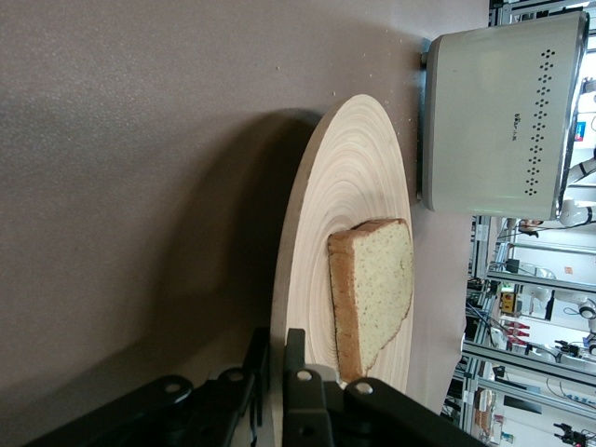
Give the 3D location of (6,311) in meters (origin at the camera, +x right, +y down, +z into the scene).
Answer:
(-0.095, 0.027, 0.116)

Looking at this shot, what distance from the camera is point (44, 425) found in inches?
5.06

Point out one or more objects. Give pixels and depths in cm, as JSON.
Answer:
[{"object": "bread", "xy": [383, 279], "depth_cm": 28.2}, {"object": "plate", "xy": [363, 177], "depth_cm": 26.9}, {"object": "toaster", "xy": [494, 112], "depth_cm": 45.0}]

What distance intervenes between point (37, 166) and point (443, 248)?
0.750 meters

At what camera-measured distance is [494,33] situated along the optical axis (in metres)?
0.439

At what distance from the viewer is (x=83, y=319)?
13.6 centimetres

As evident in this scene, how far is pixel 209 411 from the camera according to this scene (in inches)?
3.68

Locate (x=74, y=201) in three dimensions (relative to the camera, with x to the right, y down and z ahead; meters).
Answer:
(-0.082, -0.009, 0.129)

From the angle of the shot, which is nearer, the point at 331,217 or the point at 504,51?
the point at 331,217

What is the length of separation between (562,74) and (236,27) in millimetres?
404

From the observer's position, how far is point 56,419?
5.19 inches

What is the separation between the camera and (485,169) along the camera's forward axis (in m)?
0.472

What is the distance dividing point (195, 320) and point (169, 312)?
0.018 metres

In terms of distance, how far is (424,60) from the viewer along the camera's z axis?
0.490 meters

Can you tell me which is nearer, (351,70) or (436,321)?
(351,70)

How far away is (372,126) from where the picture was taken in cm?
25.6

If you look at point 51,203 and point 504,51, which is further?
point 504,51

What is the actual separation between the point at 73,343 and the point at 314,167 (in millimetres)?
125
